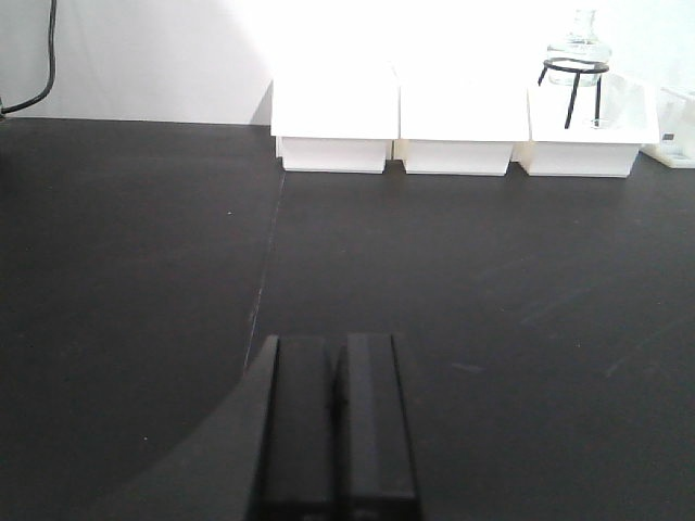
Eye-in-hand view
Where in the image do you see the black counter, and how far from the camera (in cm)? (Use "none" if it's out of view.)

(488, 305), 42.2 cm

